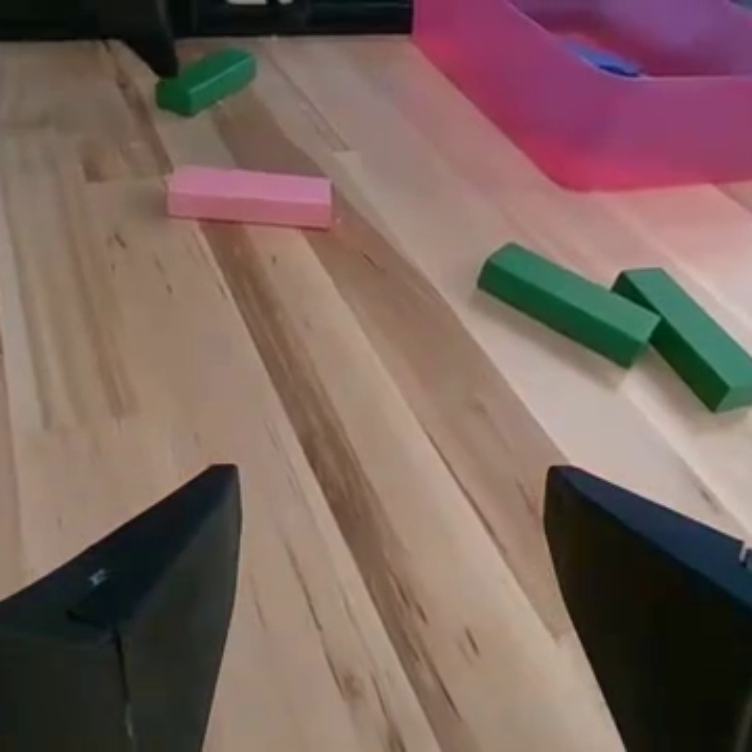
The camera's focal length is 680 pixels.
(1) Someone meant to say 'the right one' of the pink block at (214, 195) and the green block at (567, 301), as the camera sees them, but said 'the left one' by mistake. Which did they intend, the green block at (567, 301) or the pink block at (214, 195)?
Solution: the green block
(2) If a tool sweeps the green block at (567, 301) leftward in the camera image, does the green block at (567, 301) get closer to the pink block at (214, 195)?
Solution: yes
